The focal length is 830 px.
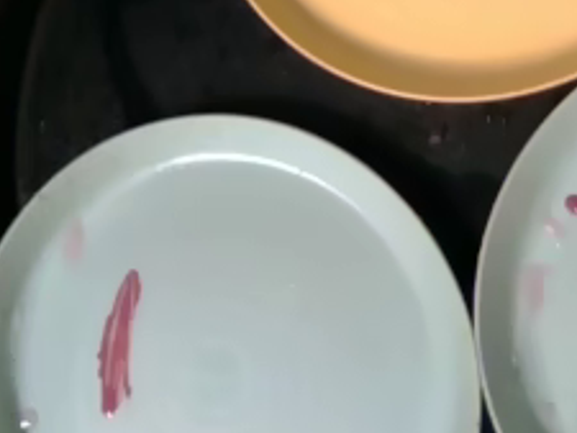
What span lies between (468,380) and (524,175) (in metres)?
0.067

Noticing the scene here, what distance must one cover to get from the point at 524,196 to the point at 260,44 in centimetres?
11.1

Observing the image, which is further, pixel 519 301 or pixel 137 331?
pixel 137 331

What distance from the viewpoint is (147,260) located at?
31.3cm

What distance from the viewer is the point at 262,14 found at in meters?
0.287

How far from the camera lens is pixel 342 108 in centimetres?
30.0

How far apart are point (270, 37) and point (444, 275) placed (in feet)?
0.358

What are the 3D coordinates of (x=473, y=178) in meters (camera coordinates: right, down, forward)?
(0.062, -0.014, 0.285)

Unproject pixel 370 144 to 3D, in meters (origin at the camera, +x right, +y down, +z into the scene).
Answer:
(0.029, -0.026, 0.297)

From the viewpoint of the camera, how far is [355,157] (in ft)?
0.913

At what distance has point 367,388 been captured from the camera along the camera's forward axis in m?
0.290

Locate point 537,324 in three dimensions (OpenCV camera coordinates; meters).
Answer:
(0.079, 0.034, 0.274)

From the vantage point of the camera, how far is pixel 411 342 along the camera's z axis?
0.935 ft

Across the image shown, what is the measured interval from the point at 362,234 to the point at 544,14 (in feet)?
0.310

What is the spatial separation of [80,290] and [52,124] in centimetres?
7.1

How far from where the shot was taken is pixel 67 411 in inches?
12.67

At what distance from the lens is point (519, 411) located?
270mm

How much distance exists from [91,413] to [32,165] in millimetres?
103

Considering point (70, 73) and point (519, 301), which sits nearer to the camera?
point (519, 301)

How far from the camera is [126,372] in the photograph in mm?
317
